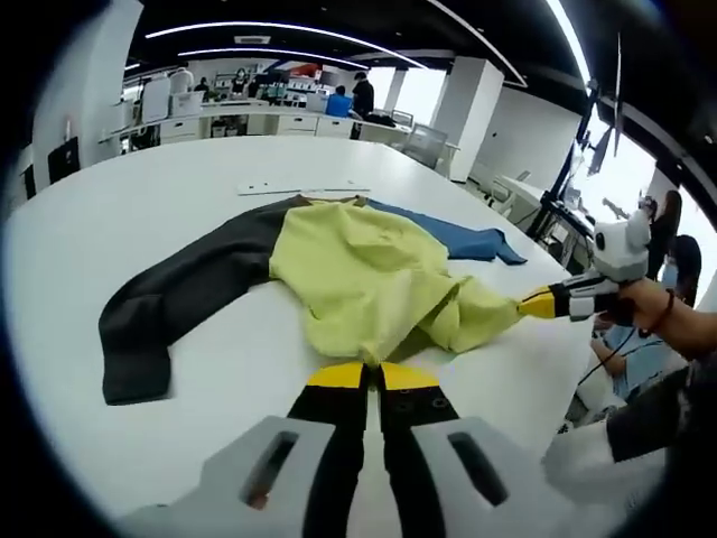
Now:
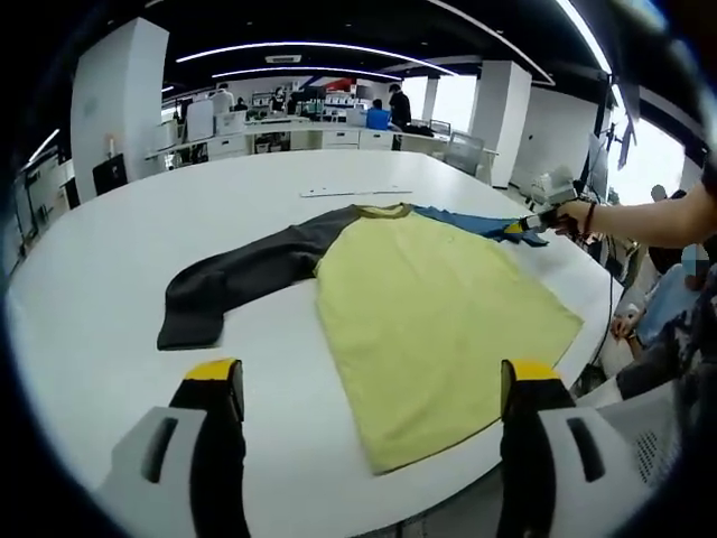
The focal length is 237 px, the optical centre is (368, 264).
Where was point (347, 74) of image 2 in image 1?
[314, 59]
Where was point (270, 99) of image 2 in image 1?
[232, 80]
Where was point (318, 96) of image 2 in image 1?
[281, 80]
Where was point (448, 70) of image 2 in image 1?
[418, 62]
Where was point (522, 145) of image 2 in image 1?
[485, 141]
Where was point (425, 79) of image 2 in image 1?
[392, 69]
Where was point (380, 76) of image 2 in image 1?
[347, 64]
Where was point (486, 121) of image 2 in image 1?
[451, 116]
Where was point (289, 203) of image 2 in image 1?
[223, 202]
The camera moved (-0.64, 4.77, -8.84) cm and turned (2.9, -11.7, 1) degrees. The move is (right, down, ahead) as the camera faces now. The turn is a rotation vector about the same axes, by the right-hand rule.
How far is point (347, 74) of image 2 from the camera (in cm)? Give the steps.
Same point in image 1: (314, 59)
Lens distortion: too large to triangulate
Depth by eye ≈ 494.0 cm
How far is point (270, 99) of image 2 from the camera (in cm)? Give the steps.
Same point in image 1: (232, 80)
Lens distortion: too large to triangulate
Depth by eye ≈ 447.4 cm
